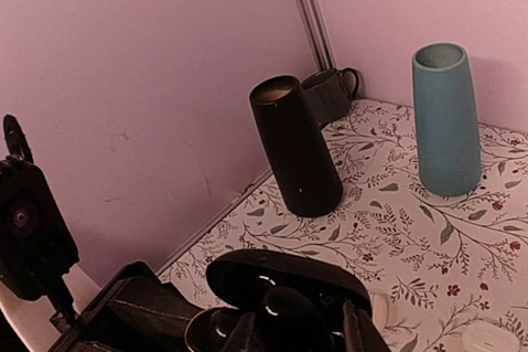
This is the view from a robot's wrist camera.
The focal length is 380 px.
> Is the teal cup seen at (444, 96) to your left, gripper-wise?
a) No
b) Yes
a) No
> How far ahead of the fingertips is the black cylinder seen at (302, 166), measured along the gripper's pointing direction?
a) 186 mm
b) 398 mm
b) 398 mm
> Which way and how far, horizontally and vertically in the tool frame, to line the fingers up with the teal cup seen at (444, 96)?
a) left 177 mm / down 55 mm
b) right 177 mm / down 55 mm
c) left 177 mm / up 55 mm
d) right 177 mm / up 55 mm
b) right 177 mm / down 55 mm
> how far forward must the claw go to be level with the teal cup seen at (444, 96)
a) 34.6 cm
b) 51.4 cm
a) 34.6 cm
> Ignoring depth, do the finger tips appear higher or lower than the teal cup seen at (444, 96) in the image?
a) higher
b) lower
b) lower
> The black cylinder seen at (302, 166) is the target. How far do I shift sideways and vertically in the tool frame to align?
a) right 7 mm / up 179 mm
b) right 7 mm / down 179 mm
b) right 7 mm / down 179 mm
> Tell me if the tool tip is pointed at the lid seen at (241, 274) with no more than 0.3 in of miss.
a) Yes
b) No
b) No
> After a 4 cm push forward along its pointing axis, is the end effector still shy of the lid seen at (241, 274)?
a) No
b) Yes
a) No
